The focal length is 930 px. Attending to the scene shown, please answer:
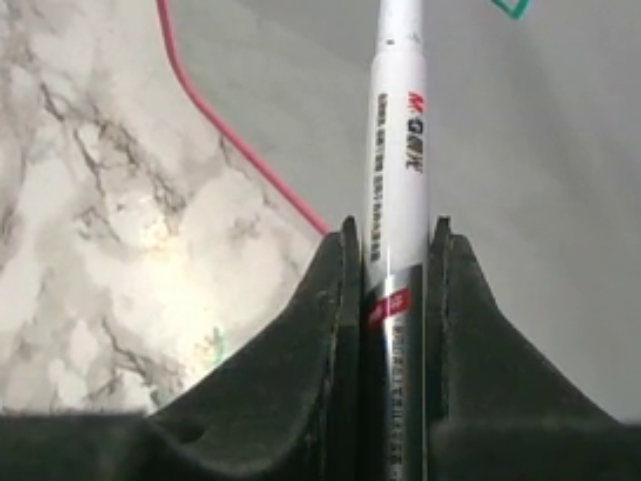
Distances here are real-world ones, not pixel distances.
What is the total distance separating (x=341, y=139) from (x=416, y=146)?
20.5 cm

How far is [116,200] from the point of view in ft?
1.636

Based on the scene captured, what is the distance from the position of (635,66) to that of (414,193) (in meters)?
0.096

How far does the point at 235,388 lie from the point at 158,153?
0.425m

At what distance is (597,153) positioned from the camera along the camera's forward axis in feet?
0.777

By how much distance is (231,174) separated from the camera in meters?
0.486

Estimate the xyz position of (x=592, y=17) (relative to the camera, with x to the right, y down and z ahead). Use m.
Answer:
(0.064, -0.053, 0.209)

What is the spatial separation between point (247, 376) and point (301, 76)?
10.58 inches

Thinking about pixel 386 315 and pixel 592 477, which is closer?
pixel 592 477

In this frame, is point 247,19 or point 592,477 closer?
point 592,477

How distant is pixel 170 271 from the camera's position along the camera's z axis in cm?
47.5

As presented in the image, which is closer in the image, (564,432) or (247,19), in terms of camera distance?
(564,432)

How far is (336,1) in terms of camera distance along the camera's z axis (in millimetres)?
299

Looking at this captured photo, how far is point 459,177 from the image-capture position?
299mm

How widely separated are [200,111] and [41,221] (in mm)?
110

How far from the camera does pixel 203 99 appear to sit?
447 mm

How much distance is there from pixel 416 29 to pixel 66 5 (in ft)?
1.449

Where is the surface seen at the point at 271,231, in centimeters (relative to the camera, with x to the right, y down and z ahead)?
(-2.3, -0.5, 46.7)

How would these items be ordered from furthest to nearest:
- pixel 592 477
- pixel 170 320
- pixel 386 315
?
pixel 170 320 → pixel 386 315 → pixel 592 477

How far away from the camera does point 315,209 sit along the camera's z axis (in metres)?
0.404

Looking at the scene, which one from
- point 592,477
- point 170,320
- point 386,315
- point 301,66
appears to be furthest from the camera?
point 170,320

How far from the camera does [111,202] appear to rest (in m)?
0.499

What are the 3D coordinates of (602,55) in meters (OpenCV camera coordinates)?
(0.068, -0.045, 0.214)
